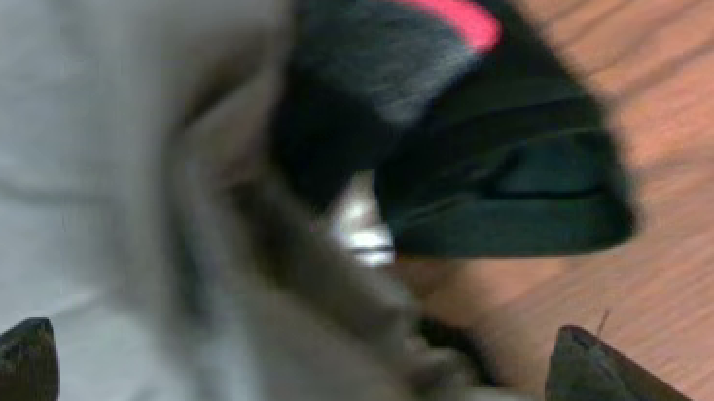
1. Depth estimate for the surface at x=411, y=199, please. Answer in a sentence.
The distance between the lens and the surface at x=411, y=199 is 18.7 cm.
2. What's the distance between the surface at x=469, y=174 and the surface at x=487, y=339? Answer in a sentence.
The estimated distance from the surface at x=487, y=339 to the surface at x=469, y=174 is 6.4 cm.
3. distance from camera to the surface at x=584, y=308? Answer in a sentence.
The surface at x=584, y=308 lies at roughly 23.6 cm from the camera.
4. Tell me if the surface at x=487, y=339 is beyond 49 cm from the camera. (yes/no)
no
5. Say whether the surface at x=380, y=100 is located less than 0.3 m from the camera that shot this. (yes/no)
yes
